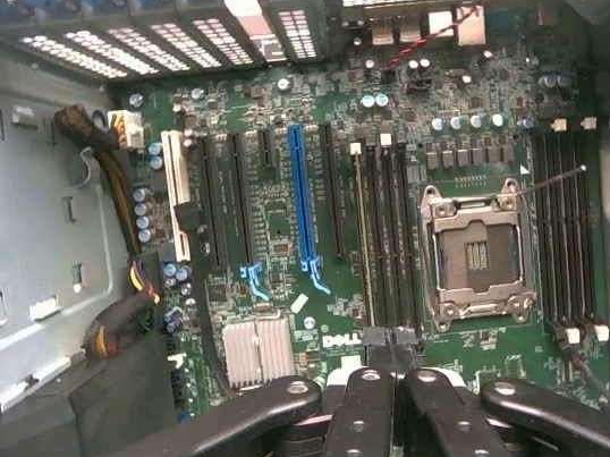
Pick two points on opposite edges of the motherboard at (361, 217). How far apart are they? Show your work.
Physical size: about 32.3 cm
Opposite edges: (138, 230), (599, 204)
Size in pixels = sqrt((599 - 138)^2 + (230 - 204)^2) = 462 px
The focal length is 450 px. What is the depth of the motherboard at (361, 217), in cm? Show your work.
Distance = focal length * physical size / size in pixels = 450 * 32.3 / 462 = 31.5 cm
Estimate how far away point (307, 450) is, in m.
0.094
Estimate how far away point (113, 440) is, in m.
0.222
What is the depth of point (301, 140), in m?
0.298
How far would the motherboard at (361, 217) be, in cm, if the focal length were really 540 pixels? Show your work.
Distance = focal length * physical size / size in pixels = 540 * 32.3 / 462 = 37.8 cm
